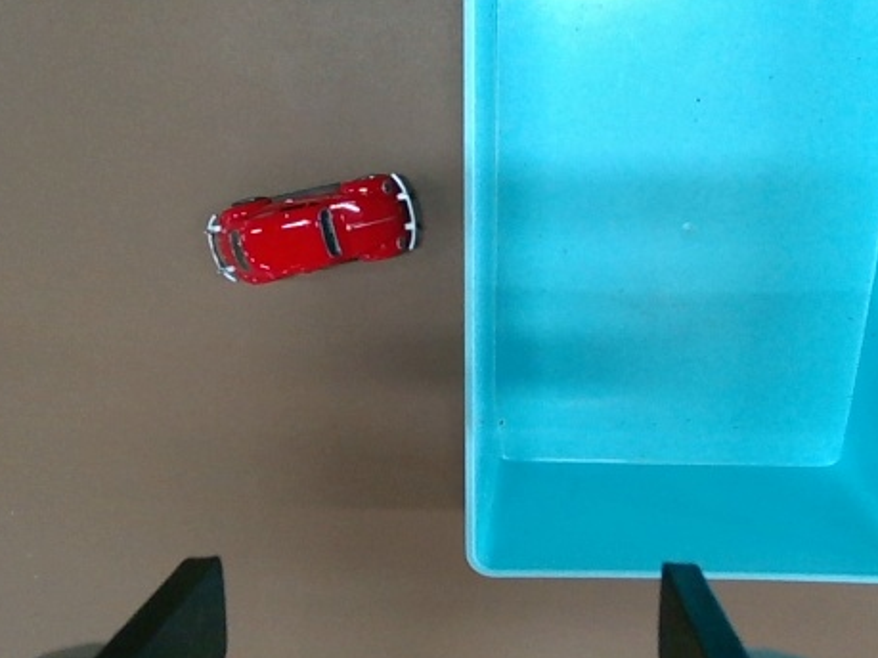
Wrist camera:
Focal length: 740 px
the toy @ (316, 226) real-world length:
115 millimetres.
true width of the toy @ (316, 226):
41 millimetres.
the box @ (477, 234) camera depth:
331 millimetres.
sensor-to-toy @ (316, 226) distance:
381 millimetres.
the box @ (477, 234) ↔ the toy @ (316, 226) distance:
98 millimetres.
